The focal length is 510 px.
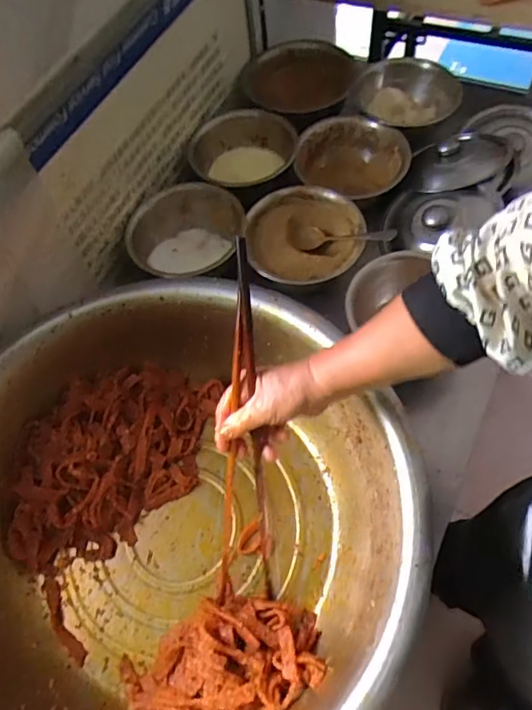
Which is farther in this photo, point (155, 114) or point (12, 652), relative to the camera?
point (155, 114)

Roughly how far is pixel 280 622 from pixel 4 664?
0.306 m

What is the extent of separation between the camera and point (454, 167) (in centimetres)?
84.7

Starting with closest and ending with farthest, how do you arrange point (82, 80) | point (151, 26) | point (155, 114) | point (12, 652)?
point (12, 652), point (82, 80), point (151, 26), point (155, 114)

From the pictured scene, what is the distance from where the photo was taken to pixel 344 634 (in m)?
0.575

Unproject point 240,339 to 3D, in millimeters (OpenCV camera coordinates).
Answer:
(-25, -15, 502)

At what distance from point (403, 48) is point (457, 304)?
1127mm

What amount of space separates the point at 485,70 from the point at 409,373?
1745mm

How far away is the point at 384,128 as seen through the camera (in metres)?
0.916

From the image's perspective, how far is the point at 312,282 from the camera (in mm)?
748

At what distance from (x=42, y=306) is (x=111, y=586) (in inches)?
15.32

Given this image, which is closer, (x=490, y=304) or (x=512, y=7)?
(x=490, y=304)

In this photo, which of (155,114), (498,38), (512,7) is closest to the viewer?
(155,114)

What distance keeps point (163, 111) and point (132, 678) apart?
832 millimetres

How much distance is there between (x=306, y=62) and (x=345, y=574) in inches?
36.29

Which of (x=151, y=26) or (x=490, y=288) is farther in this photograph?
(x=151, y=26)

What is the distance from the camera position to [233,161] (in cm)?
97.8

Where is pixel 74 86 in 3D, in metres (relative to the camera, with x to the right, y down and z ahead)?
(-0.241, -0.339, 0.647)

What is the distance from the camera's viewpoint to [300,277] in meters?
0.773

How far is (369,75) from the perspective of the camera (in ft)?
3.170

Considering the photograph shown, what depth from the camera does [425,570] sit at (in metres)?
0.492

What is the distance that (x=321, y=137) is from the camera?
0.936 metres

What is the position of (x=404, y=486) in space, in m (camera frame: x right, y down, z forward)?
(0.140, 0.134, 0.520)
